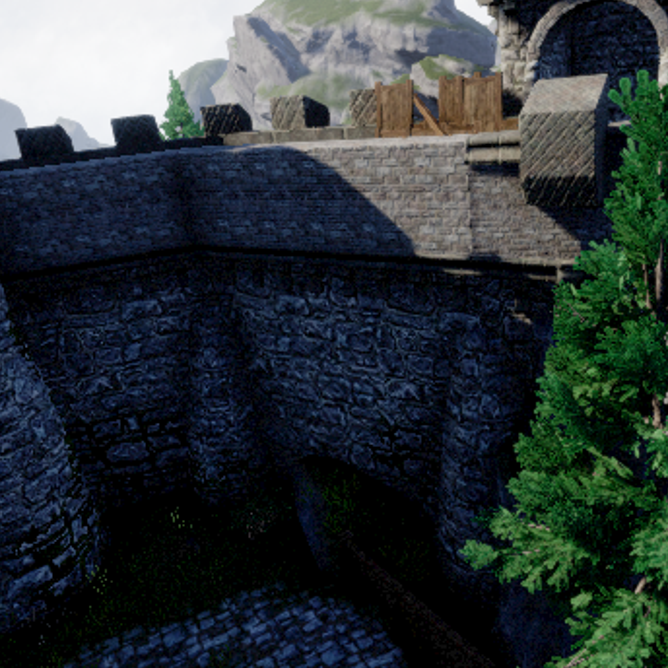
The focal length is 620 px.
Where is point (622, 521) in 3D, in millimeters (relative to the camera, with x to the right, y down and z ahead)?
(3829, 2437, 8281)

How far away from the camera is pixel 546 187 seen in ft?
37.0

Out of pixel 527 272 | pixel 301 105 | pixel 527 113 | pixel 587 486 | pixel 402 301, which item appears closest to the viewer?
pixel 587 486

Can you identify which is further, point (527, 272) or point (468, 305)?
point (468, 305)

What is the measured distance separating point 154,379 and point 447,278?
9864 millimetres

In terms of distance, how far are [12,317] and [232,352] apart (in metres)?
5.82

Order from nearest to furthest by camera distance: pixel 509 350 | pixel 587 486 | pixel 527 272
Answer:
pixel 587 486 < pixel 527 272 < pixel 509 350

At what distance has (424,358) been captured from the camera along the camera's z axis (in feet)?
51.2

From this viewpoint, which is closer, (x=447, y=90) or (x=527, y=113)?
(x=527, y=113)

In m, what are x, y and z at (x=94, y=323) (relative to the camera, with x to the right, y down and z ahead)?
(-6.85, -0.40, 18.36)

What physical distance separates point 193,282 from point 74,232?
3467 millimetres

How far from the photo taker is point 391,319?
15.7 m

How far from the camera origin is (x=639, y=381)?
24.5 feet

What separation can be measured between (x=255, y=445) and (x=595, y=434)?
12.8 meters

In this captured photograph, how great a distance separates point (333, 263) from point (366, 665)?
8891 mm

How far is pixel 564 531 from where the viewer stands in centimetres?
795

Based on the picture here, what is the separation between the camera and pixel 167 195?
17.0 m

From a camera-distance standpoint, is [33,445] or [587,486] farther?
[33,445]

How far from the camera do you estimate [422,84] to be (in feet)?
225

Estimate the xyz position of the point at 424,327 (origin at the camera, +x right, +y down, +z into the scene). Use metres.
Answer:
(2.26, -0.23, 15.23)

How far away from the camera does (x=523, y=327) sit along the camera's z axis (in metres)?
13.8

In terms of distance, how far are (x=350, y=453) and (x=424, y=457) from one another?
240cm

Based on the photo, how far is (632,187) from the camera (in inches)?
278
